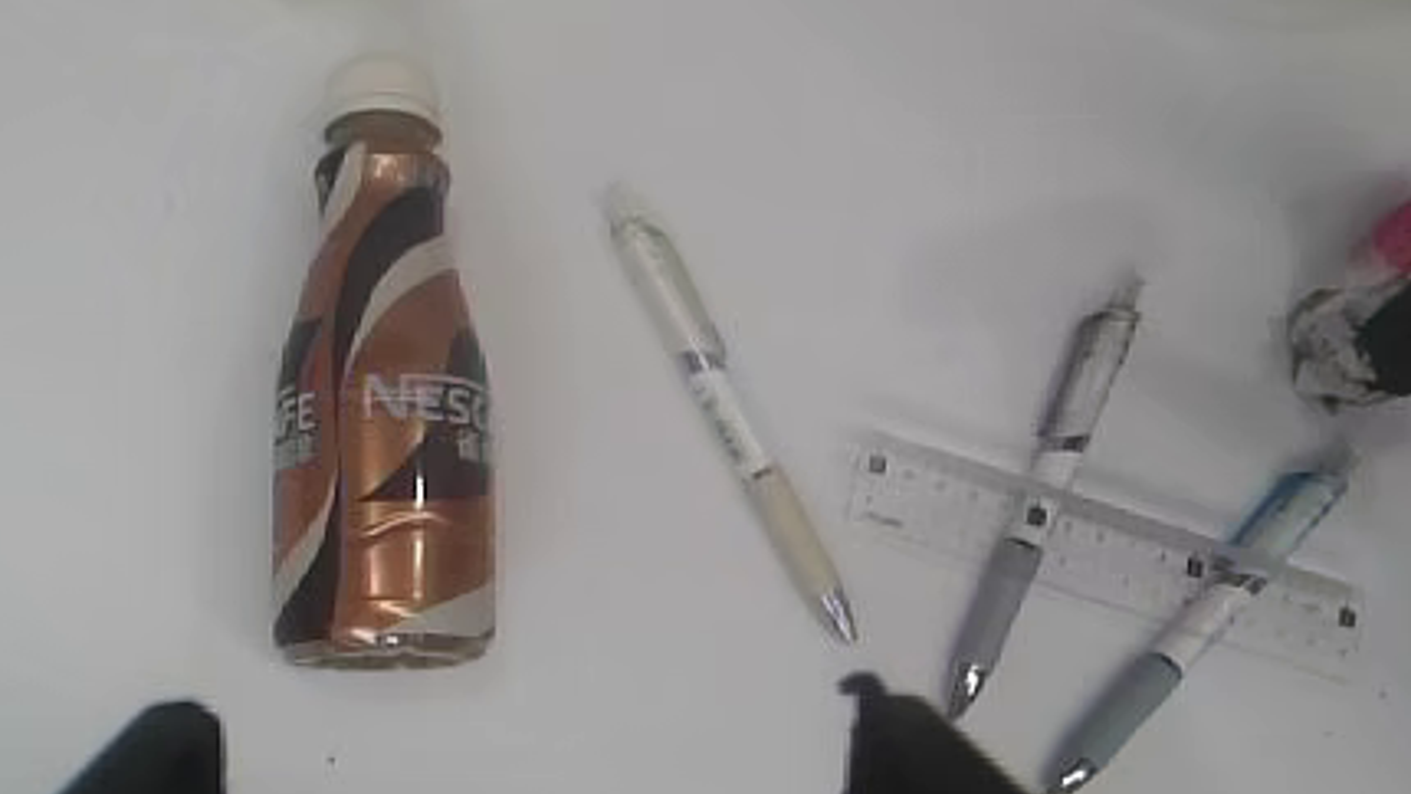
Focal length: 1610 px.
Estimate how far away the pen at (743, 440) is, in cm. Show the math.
Actual size ≈ 15.0 cm
Edge pixels: (613, 187), (848, 642)
Apparent size = √((848 − 613)² + (642 − 187)²) = 512 px
Distance = focal length × actual size ÷ apparent size = 1610 × 15.0 ÷ 512 = 47.2 cm
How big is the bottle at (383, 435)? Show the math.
Actual size ≈ 16.5 cm
Edge pixels: (383, 57), (383, 664)
Apparent size = 664 − 57 = 607 px
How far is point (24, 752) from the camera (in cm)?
42.5
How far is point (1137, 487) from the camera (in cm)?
49.4
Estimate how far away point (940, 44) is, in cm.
51.4
